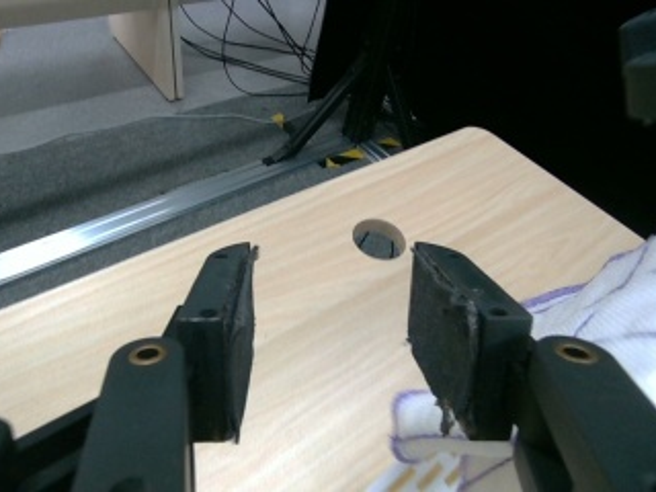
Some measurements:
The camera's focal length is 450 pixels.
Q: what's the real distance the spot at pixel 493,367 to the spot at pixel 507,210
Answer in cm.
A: approximately 43.1 centimetres
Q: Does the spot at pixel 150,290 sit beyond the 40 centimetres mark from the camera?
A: no
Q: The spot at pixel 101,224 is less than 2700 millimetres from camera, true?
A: yes
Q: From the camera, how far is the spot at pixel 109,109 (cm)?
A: approximately 140.9 centimetres
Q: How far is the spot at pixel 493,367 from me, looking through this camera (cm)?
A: approximately 7.5 centimetres
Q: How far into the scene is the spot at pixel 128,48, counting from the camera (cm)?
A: approximately 161.8 centimetres
